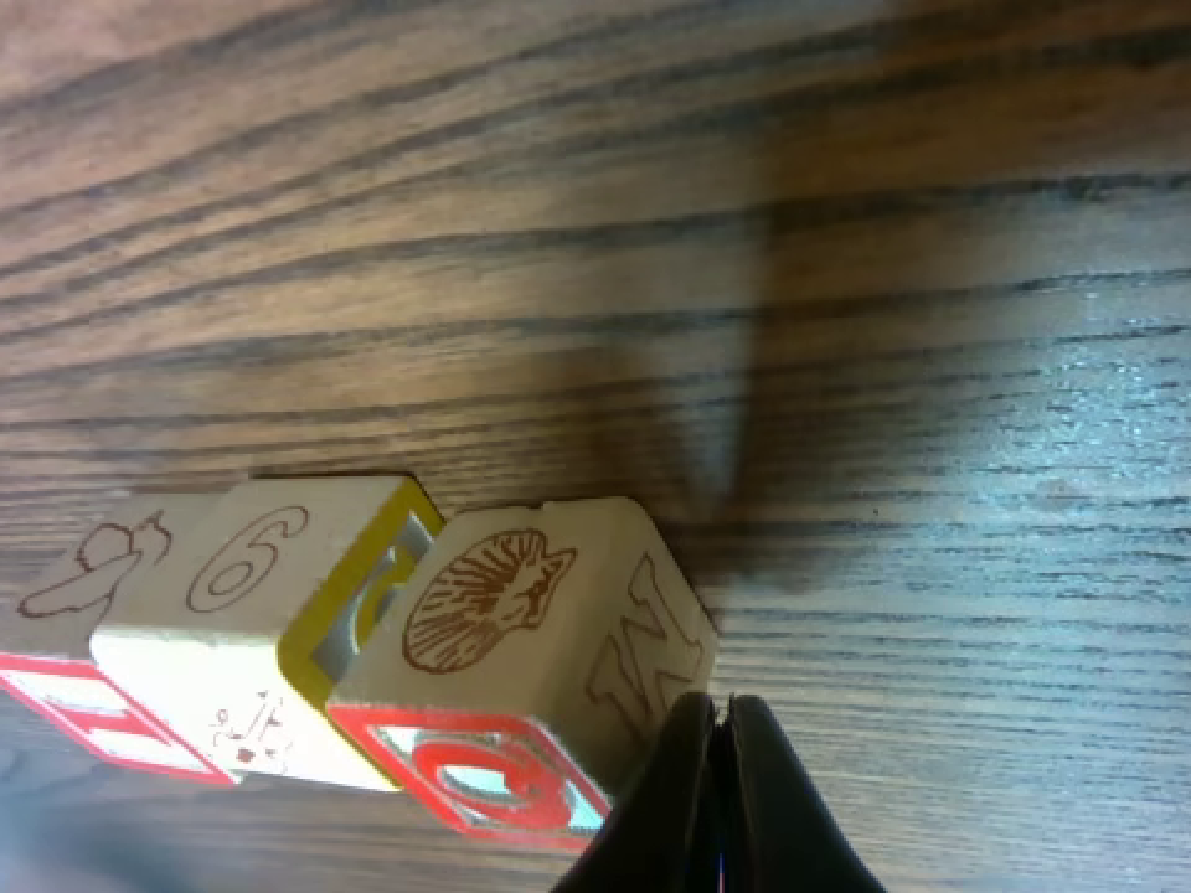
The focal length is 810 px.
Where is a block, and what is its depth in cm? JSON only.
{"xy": [539, 646], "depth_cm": 8.3}
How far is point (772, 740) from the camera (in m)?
0.079
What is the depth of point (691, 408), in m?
0.085
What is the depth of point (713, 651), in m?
0.109
